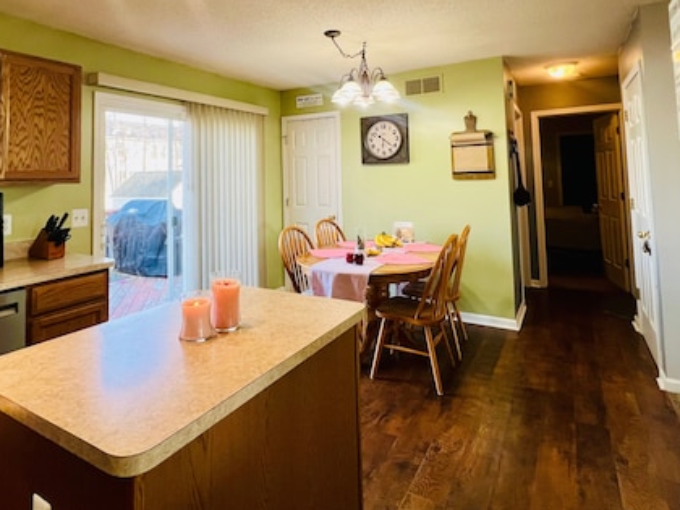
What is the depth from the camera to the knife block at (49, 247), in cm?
262.9
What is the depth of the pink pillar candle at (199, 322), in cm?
117.5
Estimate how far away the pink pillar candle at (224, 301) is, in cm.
123.7
